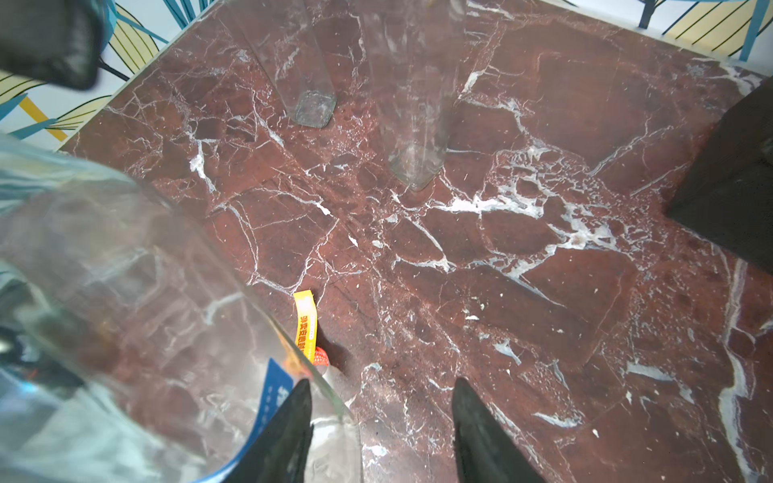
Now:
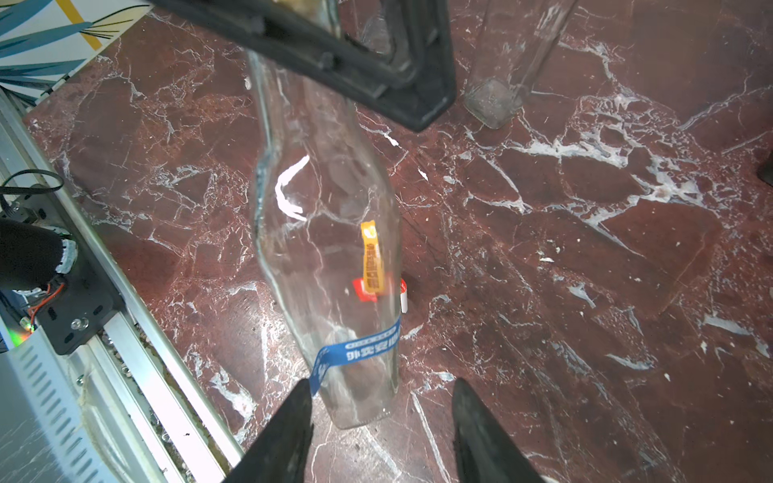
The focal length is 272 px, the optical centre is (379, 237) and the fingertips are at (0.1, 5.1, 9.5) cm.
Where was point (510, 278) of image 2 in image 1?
[438, 340]
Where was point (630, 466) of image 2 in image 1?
out of view
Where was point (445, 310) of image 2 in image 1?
[376, 379]
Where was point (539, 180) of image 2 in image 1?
[462, 237]
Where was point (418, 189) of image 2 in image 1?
[348, 256]
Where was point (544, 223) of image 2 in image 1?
[468, 280]
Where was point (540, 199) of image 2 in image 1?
[463, 256]
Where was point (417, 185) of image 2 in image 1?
[348, 252]
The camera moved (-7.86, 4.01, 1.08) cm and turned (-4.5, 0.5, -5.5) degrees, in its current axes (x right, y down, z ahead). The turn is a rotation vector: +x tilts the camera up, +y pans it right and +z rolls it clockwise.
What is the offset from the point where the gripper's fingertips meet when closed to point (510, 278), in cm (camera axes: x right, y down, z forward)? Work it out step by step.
Match in image 1: (438, 340)
Lens distortion: small
With the camera's turn undone = (438, 340) rotated by (4.5, -0.5, 5.5) degrees = (425, 321)
Disparity in x = 425 - 510 = -85 px
Pixels from centre = 425 - 379 = 46 px
Depth = (focal length * move right - pixels from centre * move ahead) / disparity = (272 * (-7.86) - 46 * 1.08) / (-85) = (-2137.92 - 49.68) / (-85) = -2187.6 / (-85) = 25.7 cm
Right of the camera ~ 12.4 cm
Down from the camera ~ 3.6 cm
From the fingertips = (right, down, depth) - fingertips = (12.4, 3.6, 25.7) - (0.1, 5.1, 9.5) = (12.3, -1.5, 16.2) cm
Between the fingers? no
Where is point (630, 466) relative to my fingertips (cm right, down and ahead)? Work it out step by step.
Match in image 1: out of view, so can't triangulate
Depth ~ 21.5 cm
Right of the camera ~ 19.9 cm
Down from the camera ~ 16.9 cm
From the fingertips = (right, down, depth) - fingertips = (19.9, 16.9, 21.5) - (0.1, 5.1, 9.5) = (19.8, 11.8, 12.0) cm
Between the fingers? no
